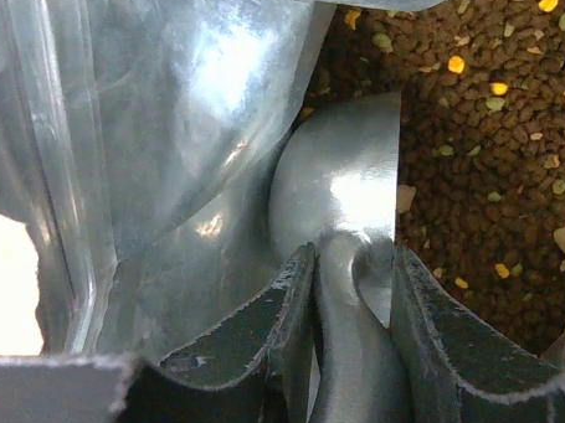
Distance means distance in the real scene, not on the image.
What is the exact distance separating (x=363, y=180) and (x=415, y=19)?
142 millimetres

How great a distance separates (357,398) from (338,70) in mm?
210

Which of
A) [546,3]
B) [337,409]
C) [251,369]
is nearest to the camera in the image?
[251,369]

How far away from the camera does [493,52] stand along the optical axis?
256mm

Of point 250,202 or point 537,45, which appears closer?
point 250,202

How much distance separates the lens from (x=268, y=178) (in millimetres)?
177

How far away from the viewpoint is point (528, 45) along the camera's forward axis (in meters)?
0.249

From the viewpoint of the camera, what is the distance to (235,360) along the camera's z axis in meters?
0.077

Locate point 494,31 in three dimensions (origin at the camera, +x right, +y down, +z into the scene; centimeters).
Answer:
(10.5, -9.0, 25.2)

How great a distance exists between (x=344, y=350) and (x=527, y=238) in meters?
0.187

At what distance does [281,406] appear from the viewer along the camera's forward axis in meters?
0.076

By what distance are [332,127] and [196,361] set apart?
0.105 metres

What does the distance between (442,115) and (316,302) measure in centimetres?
17.9

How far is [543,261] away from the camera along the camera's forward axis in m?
0.253

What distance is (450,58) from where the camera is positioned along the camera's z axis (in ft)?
0.861

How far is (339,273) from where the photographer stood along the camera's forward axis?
0.414 ft

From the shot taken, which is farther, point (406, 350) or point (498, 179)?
point (498, 179)

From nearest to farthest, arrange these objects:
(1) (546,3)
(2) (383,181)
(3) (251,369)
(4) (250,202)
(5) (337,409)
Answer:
1. (3) (251,369)
2. (5) (337,409)
3. (2) (383,181)
4. (4) (250,202)
5. (1) (546,3)

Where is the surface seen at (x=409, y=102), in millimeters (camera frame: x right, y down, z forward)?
(66, -57, 273)

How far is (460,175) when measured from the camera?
0.267 m

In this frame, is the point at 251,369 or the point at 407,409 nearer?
the point at 251,369

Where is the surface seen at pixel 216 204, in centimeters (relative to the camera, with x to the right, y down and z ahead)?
(-2.0, -0.2, 17.3)

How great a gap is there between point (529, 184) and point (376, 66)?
9.7 centimetres
